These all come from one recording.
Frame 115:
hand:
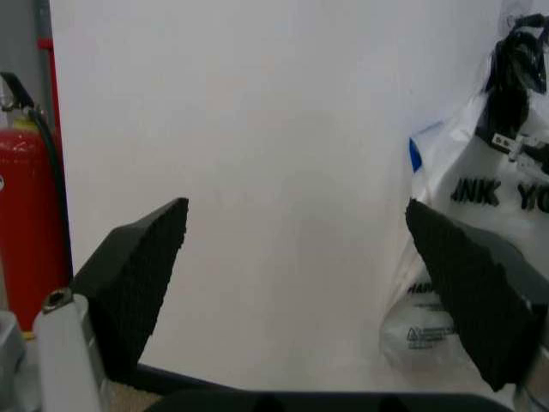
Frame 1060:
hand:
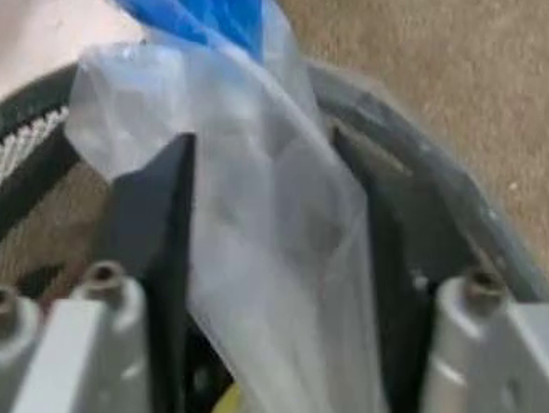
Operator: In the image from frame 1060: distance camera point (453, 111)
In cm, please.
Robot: 52.4cm
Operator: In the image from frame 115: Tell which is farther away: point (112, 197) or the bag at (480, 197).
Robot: point (112, 197)
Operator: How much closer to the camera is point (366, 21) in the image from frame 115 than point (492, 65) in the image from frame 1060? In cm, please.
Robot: 8.9cm
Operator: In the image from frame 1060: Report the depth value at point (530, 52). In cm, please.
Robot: 53.3cm
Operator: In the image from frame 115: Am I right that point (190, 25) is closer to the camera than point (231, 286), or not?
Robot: yes
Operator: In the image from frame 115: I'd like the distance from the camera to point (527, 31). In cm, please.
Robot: 40.1cm
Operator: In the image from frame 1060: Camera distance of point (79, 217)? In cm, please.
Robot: 48.7cm
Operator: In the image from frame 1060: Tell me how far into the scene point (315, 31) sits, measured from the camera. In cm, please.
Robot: 54.3cm
